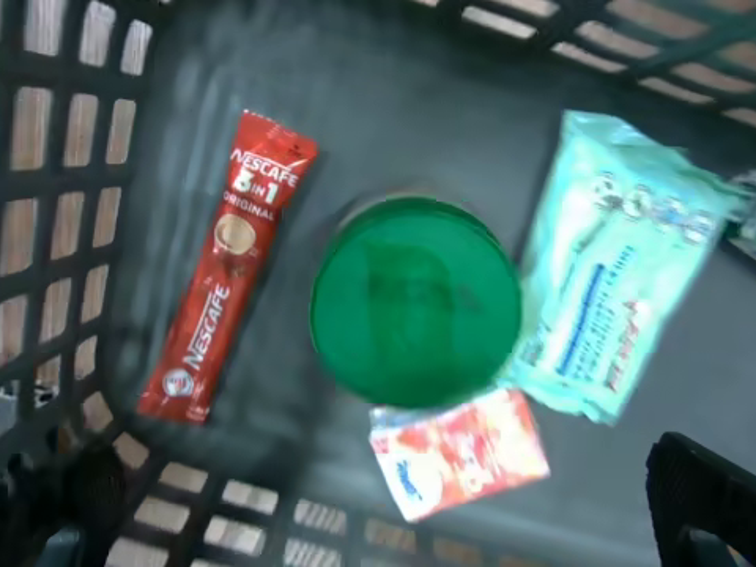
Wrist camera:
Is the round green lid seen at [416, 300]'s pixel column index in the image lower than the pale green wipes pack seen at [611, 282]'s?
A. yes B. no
A
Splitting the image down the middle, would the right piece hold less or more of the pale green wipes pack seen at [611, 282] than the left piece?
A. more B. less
A
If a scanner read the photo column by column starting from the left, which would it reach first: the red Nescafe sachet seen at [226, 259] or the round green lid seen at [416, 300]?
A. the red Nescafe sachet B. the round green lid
A
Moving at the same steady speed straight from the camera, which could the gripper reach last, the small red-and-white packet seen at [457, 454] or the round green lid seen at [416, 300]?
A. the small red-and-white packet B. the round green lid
A
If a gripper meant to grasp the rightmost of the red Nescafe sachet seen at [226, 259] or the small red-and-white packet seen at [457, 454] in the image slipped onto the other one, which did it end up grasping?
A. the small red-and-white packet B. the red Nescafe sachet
B
